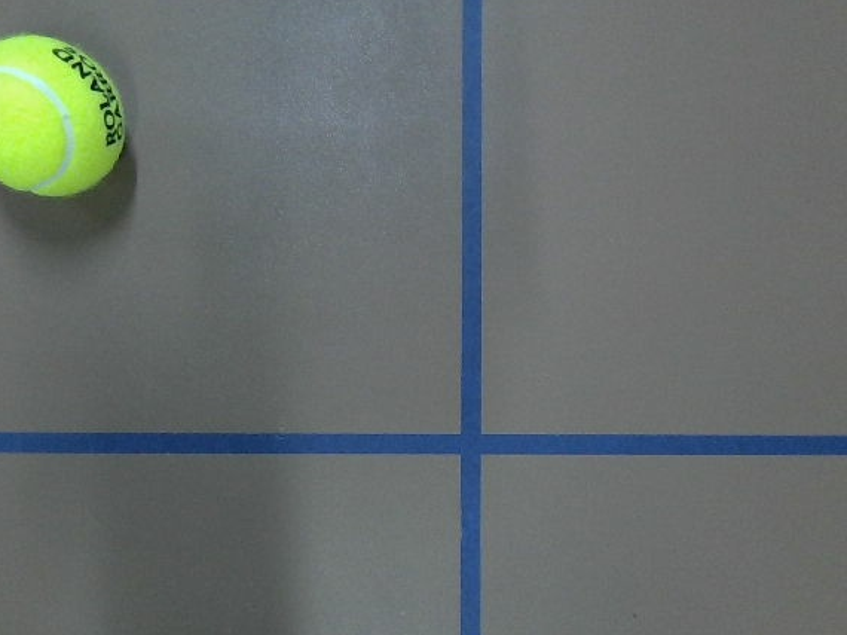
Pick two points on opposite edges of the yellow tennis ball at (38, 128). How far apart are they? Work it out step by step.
Real span ≈ 6.5 cm
Opposite edges: (24, 189), (59, 40)
Apparent span = √((59 − 24)² + (189 − 40)²) = 153 px
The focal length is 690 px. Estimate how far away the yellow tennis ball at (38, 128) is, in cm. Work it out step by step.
Depth = focal length × real span / apparent span = 690 × 6.5 / 153 = 29.3 cm
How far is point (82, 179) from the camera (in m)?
0.304
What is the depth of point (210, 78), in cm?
34.6
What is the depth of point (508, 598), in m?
0.339
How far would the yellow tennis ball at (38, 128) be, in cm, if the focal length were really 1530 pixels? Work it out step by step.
Depth = focal length × real span / apparent span = 1530 × 6.5 / 153 = 65.0 cm
